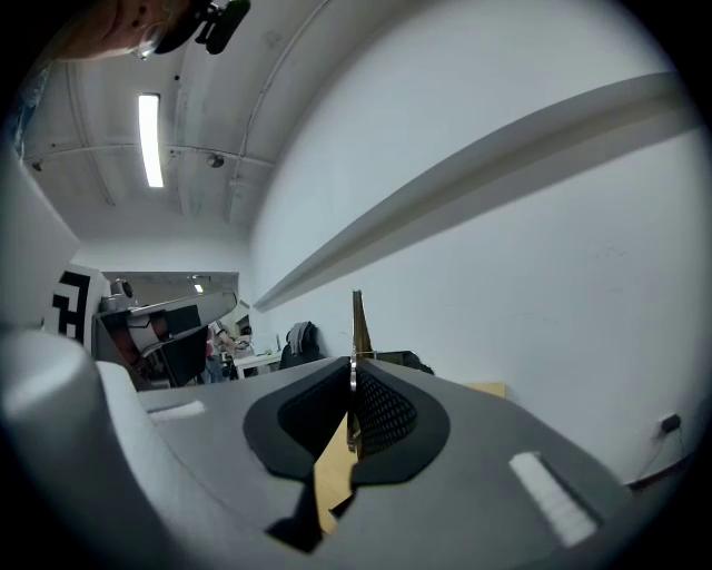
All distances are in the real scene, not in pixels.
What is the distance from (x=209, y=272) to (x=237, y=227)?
3.443 ft

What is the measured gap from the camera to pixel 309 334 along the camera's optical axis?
4.018 feet

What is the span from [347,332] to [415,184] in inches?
34.53

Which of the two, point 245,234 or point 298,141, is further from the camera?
point 245,234

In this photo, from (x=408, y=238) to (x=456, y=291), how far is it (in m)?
0.306

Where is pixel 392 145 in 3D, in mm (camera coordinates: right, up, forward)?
(146, 550, 565)

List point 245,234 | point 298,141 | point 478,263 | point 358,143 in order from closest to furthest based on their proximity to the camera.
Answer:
point 478,263, point 358,143, point 298,141, point 245,234

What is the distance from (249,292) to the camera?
9.323 feet

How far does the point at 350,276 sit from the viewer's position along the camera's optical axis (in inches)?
39.92

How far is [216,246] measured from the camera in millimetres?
2585

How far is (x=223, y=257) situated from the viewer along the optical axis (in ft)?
8.654

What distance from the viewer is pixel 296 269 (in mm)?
1260

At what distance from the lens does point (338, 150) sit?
0.828m

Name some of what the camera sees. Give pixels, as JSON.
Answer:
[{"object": "blade", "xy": [356, 324]}]

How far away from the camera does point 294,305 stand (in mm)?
1643

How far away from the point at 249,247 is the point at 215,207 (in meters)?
1.068

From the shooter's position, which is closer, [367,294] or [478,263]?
[478,263]

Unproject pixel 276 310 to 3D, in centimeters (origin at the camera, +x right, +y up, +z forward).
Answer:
(-106.0, -38.5, 209.9)
